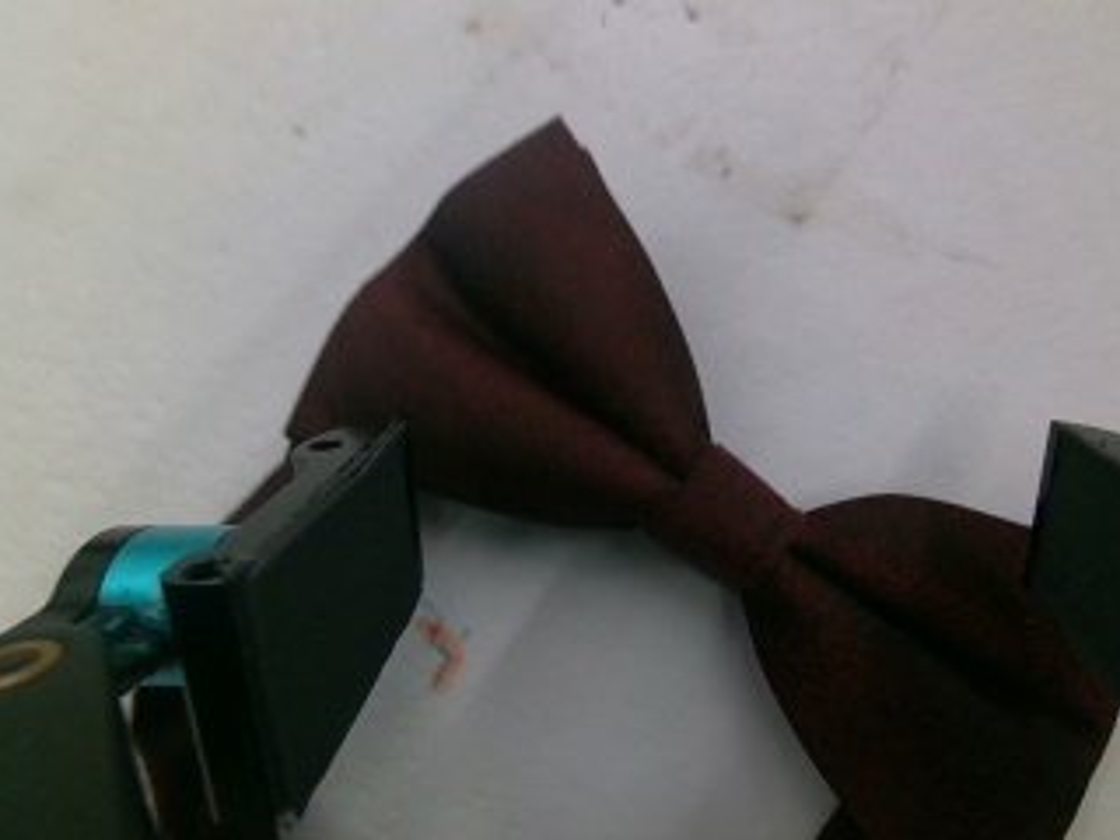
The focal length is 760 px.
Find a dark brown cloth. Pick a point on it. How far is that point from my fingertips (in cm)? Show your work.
Where the fingertips would meet: at (712, 470), depth ≈ 11.4 cm
Dark brown cloth: at (505, 341), depth ≈ 9.3 cm
Ahead = object depth - fingertip depth = 9.3 - 11.4 = -2.1 cm
Right of the fingertips ≈ -2.7 cm
Down from the fingertips ≈ -1.7 cm
Total distance = sqrt(ahead^2 + right^2 + down^2) = sqrt((-2.1)^2 + (-2.7)^2 + (-1.7)^2) = 3.8 cm
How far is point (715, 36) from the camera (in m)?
0.14
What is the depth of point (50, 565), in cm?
11.5
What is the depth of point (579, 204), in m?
0.09
